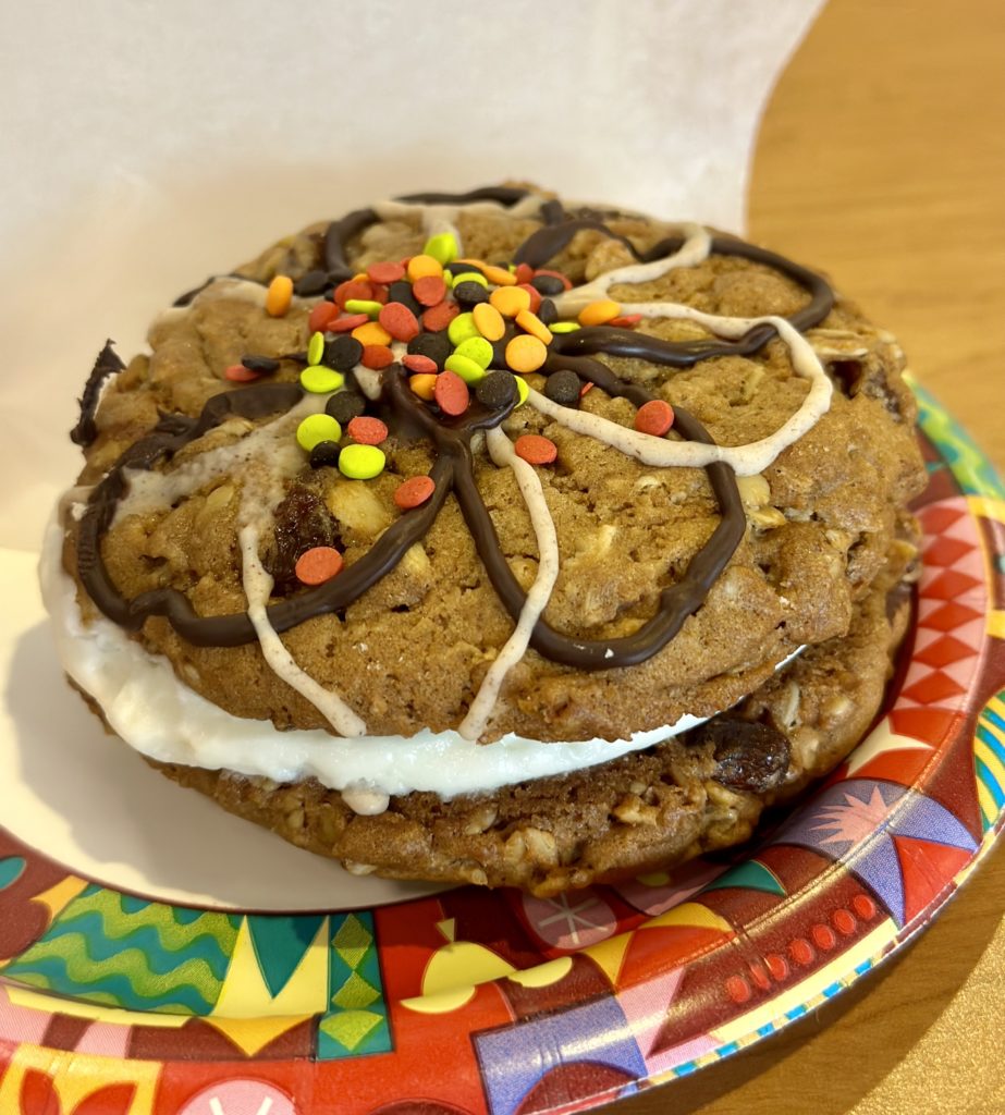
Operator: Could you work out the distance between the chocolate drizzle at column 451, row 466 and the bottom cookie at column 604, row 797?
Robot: approx. 1.7in
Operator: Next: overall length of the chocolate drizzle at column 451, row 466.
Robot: approx. 3.6in
